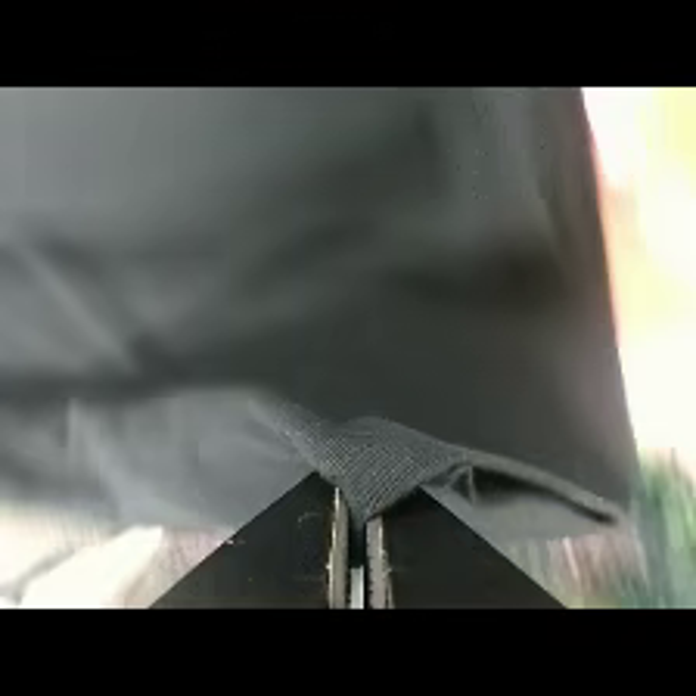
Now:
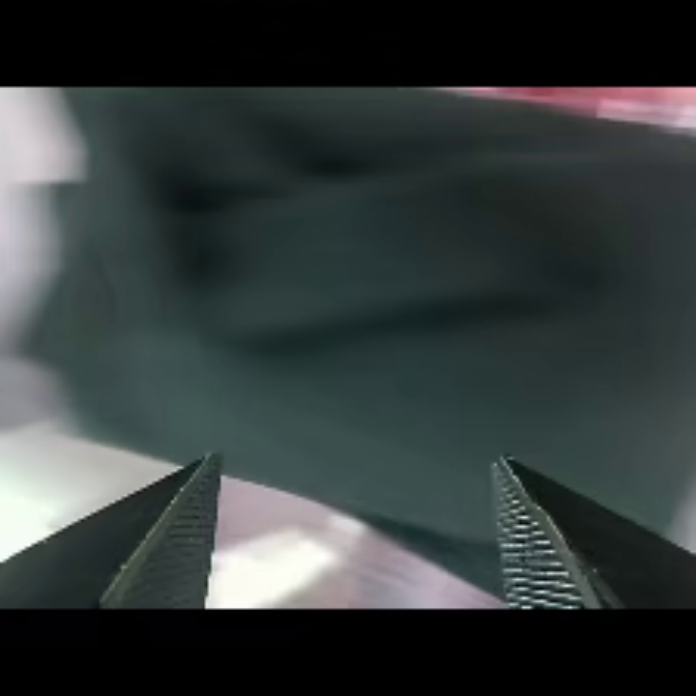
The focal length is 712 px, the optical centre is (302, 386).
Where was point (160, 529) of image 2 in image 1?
on the gripper
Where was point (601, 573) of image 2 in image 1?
on the gripper
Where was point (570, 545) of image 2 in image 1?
on the gripper
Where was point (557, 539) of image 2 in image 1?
on the gripper
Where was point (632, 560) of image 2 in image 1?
on the gripper
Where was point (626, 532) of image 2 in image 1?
on the gripper
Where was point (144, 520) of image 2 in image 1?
on the gripper
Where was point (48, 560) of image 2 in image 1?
on the gripper
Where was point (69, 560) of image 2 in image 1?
on the gripper
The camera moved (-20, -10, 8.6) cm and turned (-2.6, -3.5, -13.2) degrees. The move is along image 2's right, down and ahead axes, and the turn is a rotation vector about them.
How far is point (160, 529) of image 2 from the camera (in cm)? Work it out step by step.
In image 1: it moves with the camera, so can't triangulate
Depth by eye ≈ 14.1 cm
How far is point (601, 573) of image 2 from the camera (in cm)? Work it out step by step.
In image 1: it moves with the camera, so can't triangulate
Depth by eye ≈ 12.5 cm
